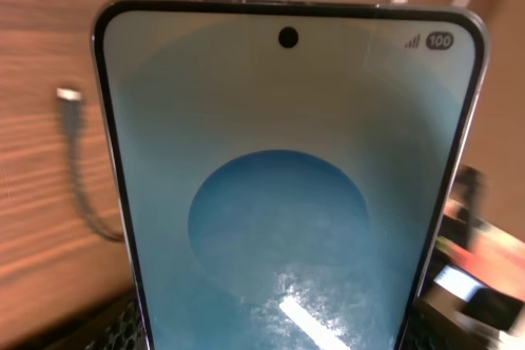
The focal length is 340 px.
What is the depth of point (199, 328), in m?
0.09
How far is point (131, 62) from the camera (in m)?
0.06
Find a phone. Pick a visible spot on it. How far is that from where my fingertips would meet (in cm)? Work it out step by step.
Where the fingertips would meet: pixel (270, 311), depth: about 9.5 cm
Phone: pixel (288, 105), depth: about 6.7 cm
Ahead = object depth - fingertip depth = 6.7 - 9.5 = -2.8 cm
Right of the fingertips: about 0.4 cm
Down from the fingertips: about -5.0 cm
Distance = sqrt(ahead^2 + right^2 + down^2) = sqrt((-2.8)^2 + 0.4^2 + (-5.0)^2) = 5.7 cm
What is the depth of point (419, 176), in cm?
7.2
